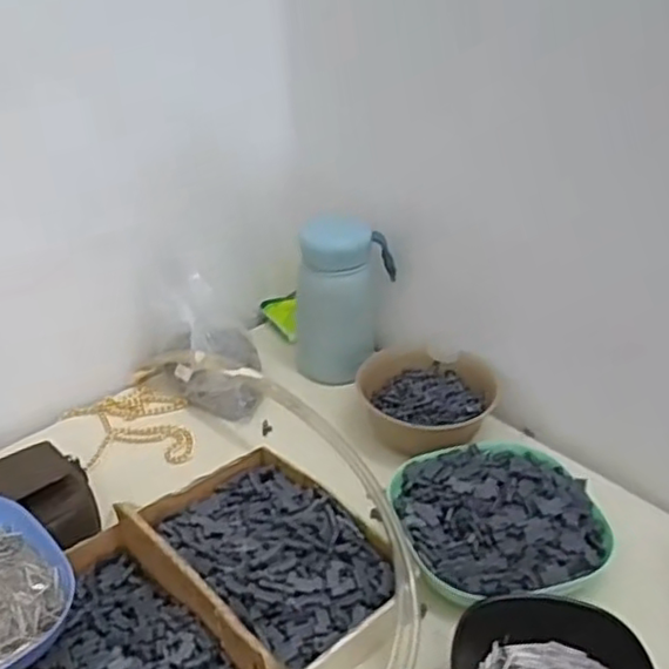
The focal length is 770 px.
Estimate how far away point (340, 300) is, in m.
0.67
